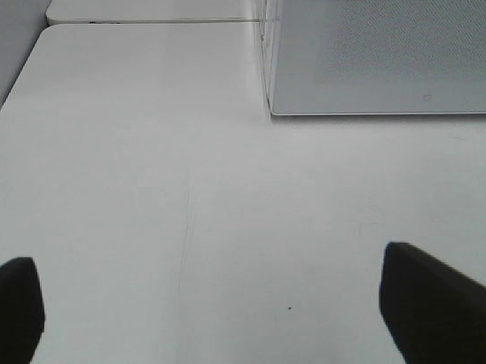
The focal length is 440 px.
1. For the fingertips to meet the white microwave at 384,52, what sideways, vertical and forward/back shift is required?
18.7 cm right, 2.7 cm up, 38.0 cm forward
